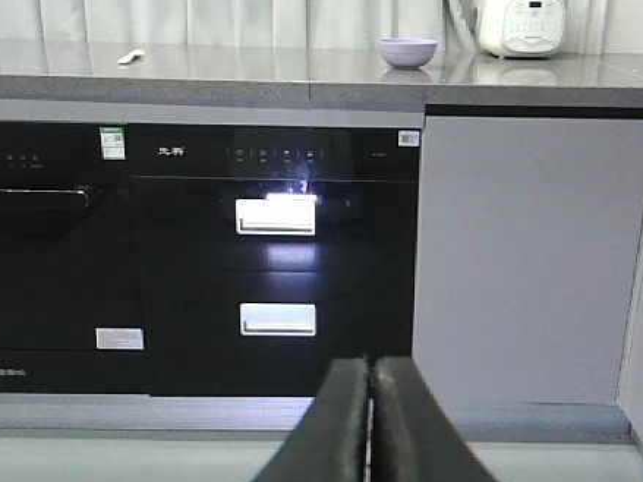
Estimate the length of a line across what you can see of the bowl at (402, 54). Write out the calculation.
Physical size ≈ 11.8 cm
Edges: (380, 54), (434, 54)
Apparent size = 434 - 380 = 54 px
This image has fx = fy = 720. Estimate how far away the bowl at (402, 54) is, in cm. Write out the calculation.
Distance from the camera = focal length * physical size / apparent size = 720 * 11.8 / 54 = 157.3 cm
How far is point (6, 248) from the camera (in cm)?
151.7
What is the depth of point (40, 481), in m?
1.541
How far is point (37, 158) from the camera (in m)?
1.462
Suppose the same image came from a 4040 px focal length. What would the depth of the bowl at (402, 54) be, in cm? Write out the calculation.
Distance from the camera = focal length * physical size / apparent size = 4040 * 11.8 / 54 = 882.8 cm
